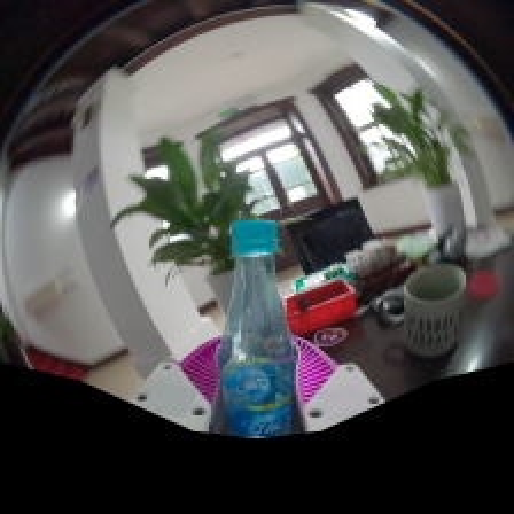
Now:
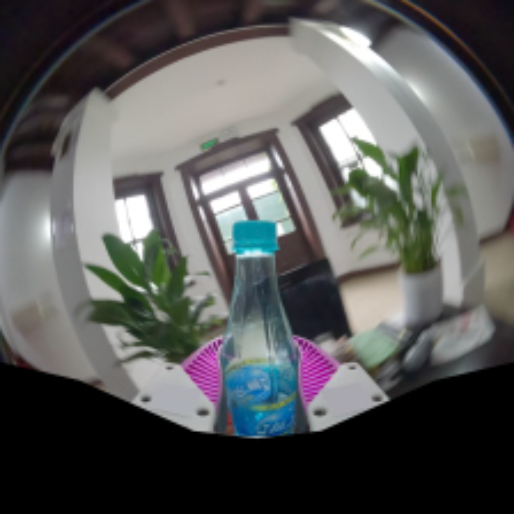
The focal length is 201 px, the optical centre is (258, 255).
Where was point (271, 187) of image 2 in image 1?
[292, 152]
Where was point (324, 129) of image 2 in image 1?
[340, 97]
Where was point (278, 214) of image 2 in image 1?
[300, 178]
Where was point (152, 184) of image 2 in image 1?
[174, 154]
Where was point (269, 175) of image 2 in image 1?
[289, 141]
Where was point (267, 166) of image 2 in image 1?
[286, 132]
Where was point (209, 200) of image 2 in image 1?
[231, 166]
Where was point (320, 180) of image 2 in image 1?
[340, 144]
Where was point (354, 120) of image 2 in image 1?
[368, 89]
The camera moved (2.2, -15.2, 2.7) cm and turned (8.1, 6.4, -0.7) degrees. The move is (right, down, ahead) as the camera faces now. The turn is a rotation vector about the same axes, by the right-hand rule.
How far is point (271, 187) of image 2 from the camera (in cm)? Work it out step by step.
Match in image 1: (292, 152)
Lens distortion: too large to triangulate
Estimated depth ~ 365.5 cm
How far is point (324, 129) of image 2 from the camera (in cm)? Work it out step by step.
Match in image 1: (340, 97)
Lens distortion: too large to triangulate
Estimated depth ~ 300.6 cm
